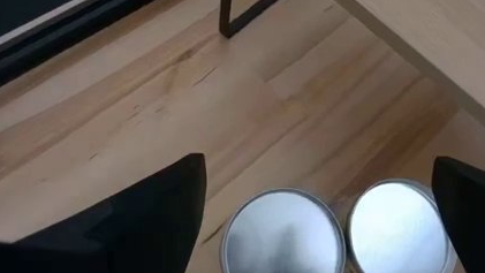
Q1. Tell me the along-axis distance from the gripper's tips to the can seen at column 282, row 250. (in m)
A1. 0.070 m

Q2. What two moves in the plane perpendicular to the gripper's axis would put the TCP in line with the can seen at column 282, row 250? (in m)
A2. 0.016 m left, 0.087 m down

